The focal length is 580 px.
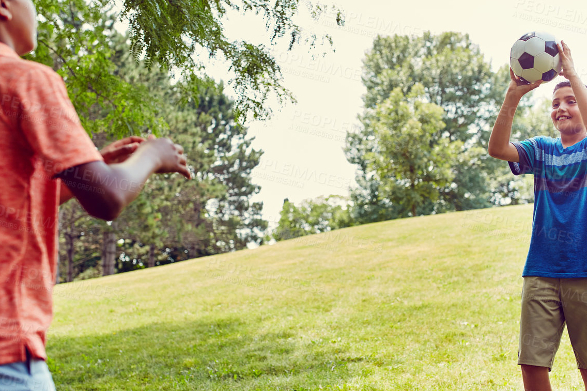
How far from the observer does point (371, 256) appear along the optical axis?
1506 cm

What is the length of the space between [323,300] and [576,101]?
8273 mm

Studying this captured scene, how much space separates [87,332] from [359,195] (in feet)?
104

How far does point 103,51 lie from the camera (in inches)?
339

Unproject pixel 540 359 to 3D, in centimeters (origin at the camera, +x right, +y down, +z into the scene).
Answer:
(145, 96, 343)

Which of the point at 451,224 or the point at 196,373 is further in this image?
the point at 451,224

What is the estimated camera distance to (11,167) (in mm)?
1473

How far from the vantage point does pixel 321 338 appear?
8361mm

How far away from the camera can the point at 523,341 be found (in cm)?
350

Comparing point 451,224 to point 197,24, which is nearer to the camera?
point 197,24

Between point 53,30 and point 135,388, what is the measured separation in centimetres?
550

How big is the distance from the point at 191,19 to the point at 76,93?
314 cm

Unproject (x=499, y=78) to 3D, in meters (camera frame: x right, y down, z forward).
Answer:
(15.94, -9.05, 44.66)

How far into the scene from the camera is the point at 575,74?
11.0ft

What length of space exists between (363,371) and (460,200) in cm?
3551

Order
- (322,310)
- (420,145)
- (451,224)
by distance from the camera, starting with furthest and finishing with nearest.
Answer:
(420,145)
(451,224)
(322,310)

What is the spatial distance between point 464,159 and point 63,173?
124 feet

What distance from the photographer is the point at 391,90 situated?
43.0 metres

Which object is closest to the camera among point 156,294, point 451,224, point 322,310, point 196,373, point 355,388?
point 355,388

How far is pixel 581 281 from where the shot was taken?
11.1 feet

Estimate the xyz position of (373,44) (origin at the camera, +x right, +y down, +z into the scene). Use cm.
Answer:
(649, -1231, 4677)

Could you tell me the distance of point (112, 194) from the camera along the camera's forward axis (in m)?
1.46

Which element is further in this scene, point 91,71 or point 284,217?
point 284,217
